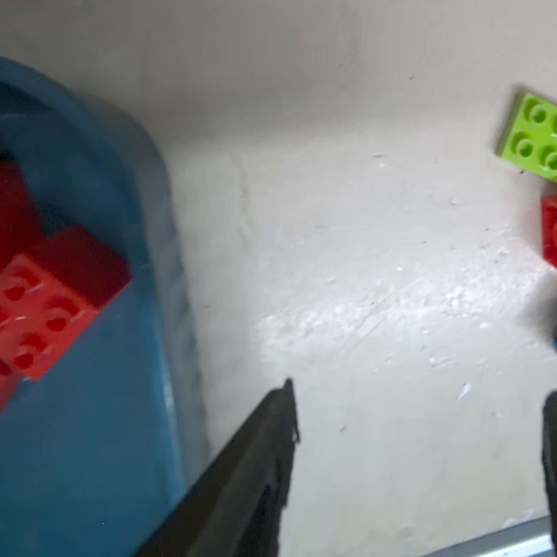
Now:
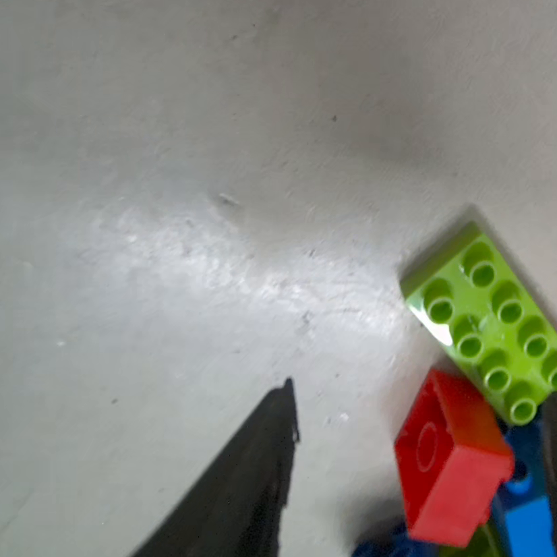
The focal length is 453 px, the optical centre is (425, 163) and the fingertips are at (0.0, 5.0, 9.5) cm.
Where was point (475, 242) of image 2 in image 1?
[525, 100]
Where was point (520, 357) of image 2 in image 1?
out of view
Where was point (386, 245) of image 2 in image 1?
[476, 133]
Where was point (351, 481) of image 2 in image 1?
[529, 294]
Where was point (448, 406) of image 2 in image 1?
out of view
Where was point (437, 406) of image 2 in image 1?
[554, 209]
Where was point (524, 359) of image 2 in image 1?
out of view
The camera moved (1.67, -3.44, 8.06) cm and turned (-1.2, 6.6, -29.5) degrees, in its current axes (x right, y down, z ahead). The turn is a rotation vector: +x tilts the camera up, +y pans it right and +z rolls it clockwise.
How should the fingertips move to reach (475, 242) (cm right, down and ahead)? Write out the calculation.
In image 1: (525, 100)
Lens distortion: small, but non-square pixels can throw off triangulation
Depth by eye ≈ 14.0 cm
Right of the camera = (x - centre x) * depth / focal length = (475 - 425) * 14.0 / 453 = 1.5 cm
Down from the camera = (y - centre y) * depth / focal length = (242 - 163) * 14.0 / 453 = 2.4 cm
Offset = (right, down, depth) - fingertips = (1.5, 2.4, 14.0) - (0.0, 5.0, 9.5) = (1.5, -2.6, 4.5) cm
Would the fingertips close on that exact spot? no
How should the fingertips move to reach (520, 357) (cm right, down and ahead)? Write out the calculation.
In image 1: out of view, so can't triangulate
Depth by eye ≈ 15.1 cm
Right of the camera ≈ 3.2 cm
Down from the camera ≈ 6.1 cm
Offset = (right, down, depth) - fingertips = (3.2, 6.1, 15.1) - (0.0, 5.0, 9.5) = (3.2, 1.1, 5.6) cm
Would the fingertips close on that exact spot? no
